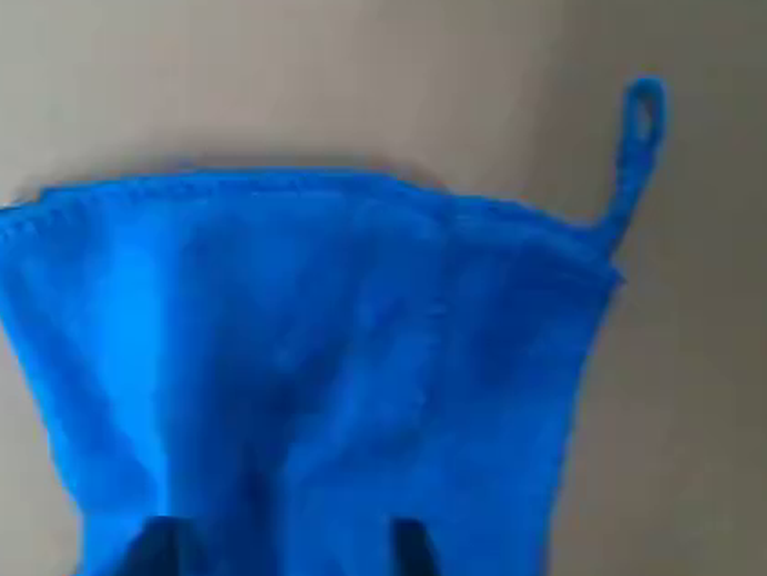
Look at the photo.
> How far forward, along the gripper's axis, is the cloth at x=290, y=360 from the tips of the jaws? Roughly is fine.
Approximately 1 in.
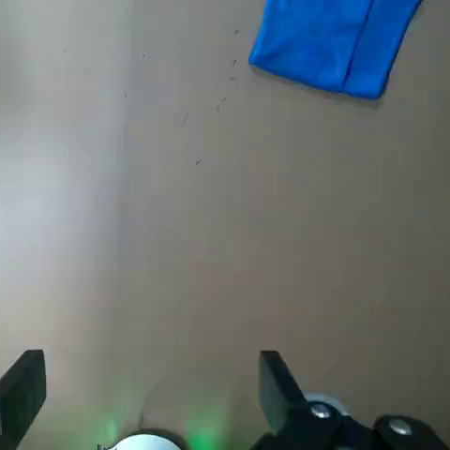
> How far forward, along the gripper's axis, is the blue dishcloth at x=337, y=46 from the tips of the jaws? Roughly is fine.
Approximately 12 in.
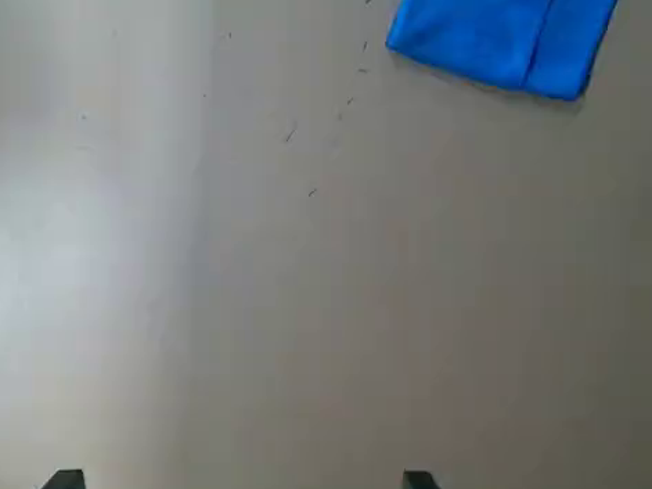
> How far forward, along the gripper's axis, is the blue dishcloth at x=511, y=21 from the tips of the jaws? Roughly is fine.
Approximately 12 in.
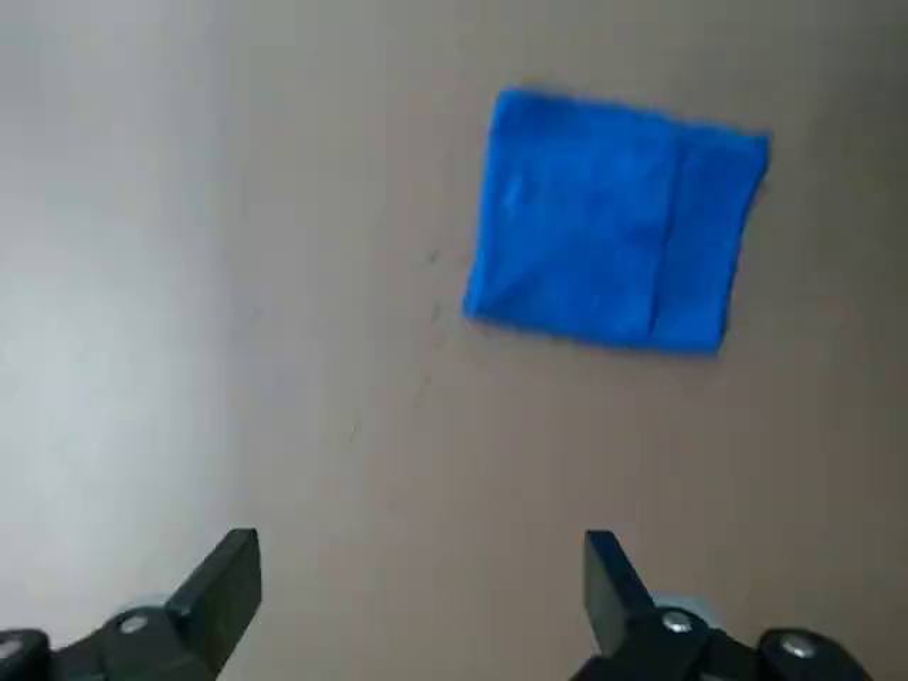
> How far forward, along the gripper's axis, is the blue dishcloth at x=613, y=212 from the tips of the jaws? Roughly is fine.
Approximately 8 in.
